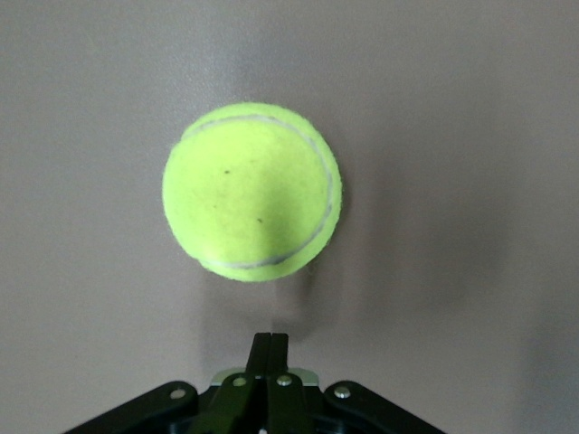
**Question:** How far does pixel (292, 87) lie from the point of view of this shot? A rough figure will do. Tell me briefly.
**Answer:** Pixel (292, 87) appears at a camera distance of 15 centimetres.

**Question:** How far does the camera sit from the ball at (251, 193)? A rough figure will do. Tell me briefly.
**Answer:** The ball at (251, 193) is at a depth of 11 centimetres.

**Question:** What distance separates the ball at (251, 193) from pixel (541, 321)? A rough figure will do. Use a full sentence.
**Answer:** The distance from the ball at (251, 193) to pixel (541, 321) is 15 centimetres.

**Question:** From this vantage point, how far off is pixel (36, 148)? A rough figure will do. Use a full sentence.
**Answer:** Seen from the camera, pixel (36, 148) lies at a depth of 16 centimetres.

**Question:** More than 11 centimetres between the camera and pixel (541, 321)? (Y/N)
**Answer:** Y

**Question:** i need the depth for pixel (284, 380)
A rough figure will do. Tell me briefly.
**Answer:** By my estimate, pixel (284, 380) is 12 centimetres from the camera.

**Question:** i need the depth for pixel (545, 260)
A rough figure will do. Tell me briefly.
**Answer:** The distance from the camera to pixel (545, 260) is 16 centimetres.

